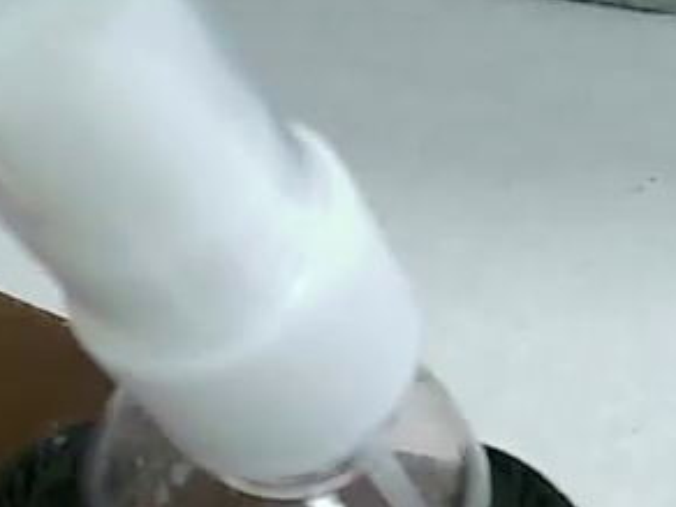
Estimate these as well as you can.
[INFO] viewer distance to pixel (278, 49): 33.3 cm.
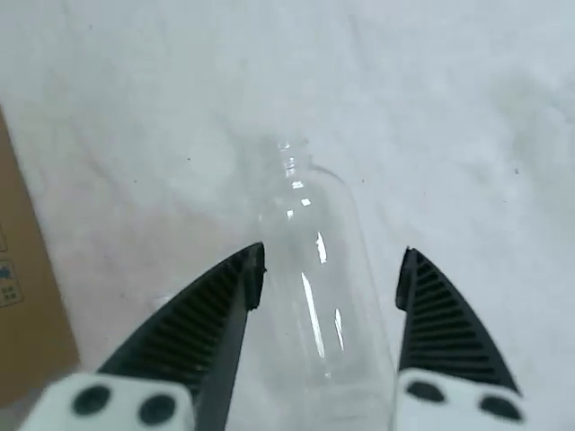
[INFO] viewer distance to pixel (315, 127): 18.2 cm.
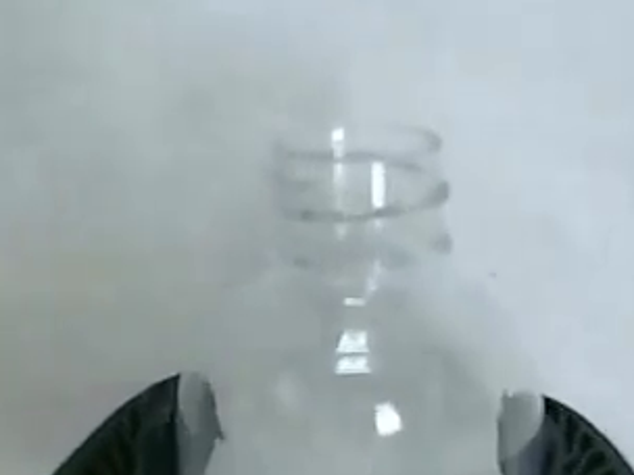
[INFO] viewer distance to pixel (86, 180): 12.9 cm.
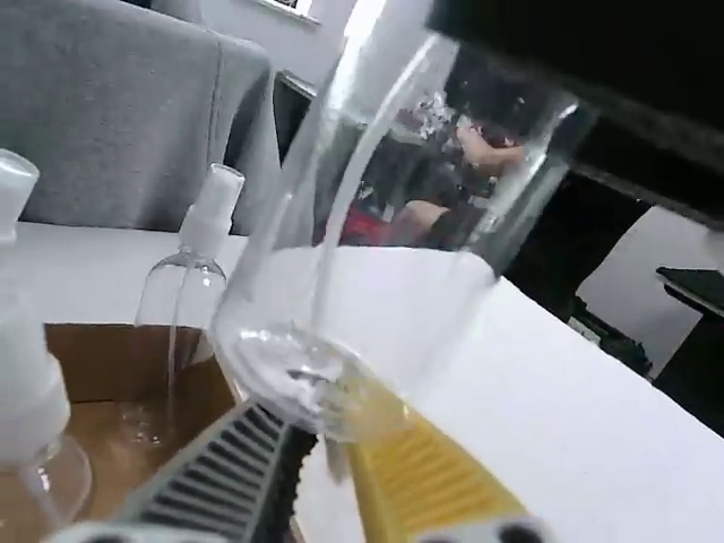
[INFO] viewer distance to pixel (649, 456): 39.4 cm.
